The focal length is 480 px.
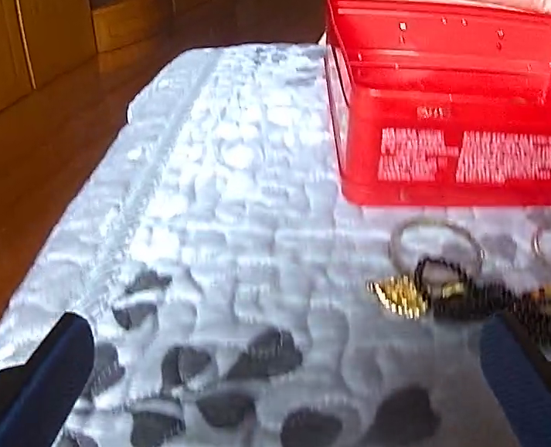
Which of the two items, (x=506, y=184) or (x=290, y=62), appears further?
(x=290, y=62)

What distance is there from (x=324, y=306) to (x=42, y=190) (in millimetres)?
1199

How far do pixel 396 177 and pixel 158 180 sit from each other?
14.2 centimetres

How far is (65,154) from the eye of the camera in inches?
52.63

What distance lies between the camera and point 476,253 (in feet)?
0.755

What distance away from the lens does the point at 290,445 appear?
0.504ft

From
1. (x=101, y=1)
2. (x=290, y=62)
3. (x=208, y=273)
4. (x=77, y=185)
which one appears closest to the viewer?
(x=208, y=273)

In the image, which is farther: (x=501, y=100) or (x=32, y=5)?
(x=32, y=5)

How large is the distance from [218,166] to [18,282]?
2.780ft

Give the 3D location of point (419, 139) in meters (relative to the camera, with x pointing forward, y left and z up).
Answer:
(0.233, -0.074, 0.043)

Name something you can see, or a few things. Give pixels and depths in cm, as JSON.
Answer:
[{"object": "long wooden sideboard", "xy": [15, 7], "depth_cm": 131.7}, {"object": "cloth-covered table", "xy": [207, 222], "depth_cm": 25.3}, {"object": "red plastic box", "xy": [508, 153], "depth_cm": 23.4}]

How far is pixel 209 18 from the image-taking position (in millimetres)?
2400

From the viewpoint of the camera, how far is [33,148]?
136.9 centimetres

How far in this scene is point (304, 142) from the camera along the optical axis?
32.2cm

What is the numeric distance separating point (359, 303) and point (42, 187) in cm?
121.5

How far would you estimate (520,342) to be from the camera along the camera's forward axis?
89 millimetres

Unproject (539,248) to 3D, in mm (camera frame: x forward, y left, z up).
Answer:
(231, -143, -16)

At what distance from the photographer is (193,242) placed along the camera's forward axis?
0.790 ft
